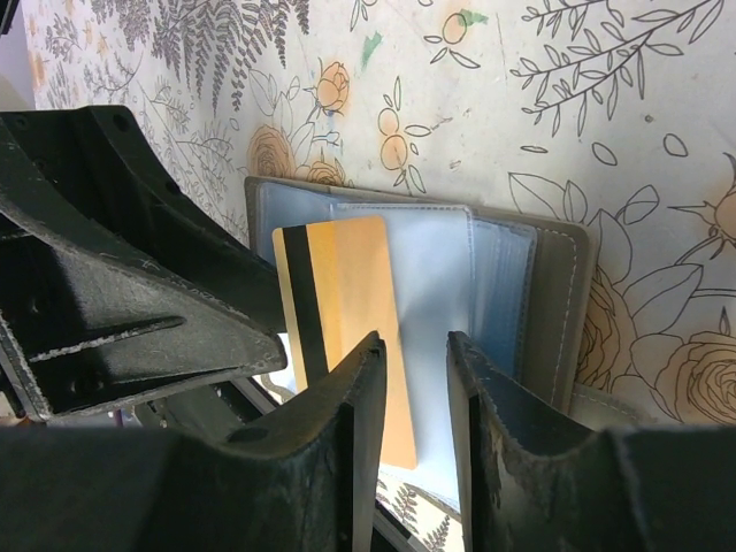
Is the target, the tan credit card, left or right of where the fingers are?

left

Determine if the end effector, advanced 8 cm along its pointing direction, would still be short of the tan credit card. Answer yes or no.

no

